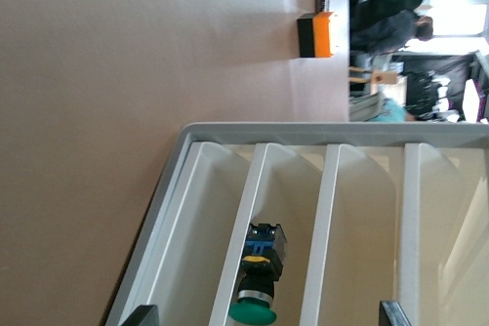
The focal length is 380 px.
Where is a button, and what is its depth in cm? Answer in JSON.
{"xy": [258, 278], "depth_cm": 30.2}
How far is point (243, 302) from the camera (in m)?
0.29
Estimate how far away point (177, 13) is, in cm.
34.9
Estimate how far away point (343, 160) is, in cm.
33.8
